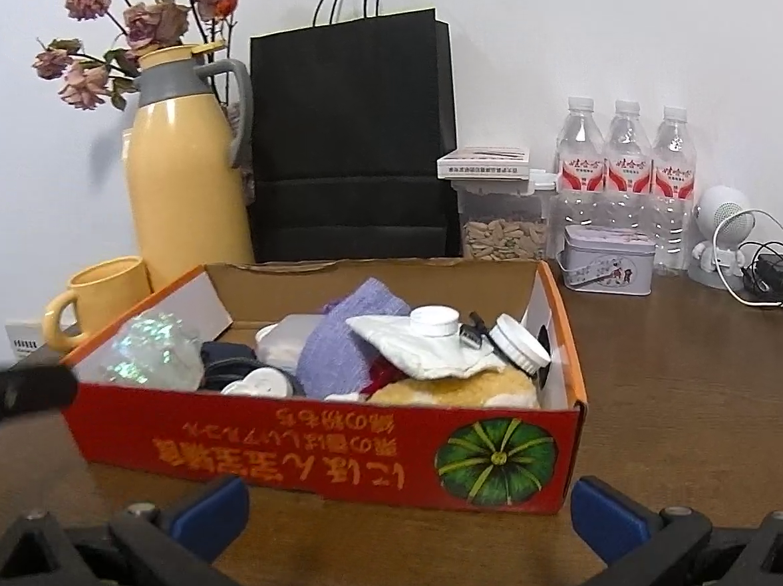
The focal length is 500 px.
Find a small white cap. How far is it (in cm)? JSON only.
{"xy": [508, 334], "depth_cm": 28.5}
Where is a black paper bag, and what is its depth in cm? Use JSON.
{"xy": [352, 127], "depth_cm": 54.2}
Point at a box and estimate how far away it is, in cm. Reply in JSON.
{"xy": [345, 451], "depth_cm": 24.5}
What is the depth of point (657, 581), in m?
0.065
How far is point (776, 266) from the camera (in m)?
0.522
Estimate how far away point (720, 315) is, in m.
0.478
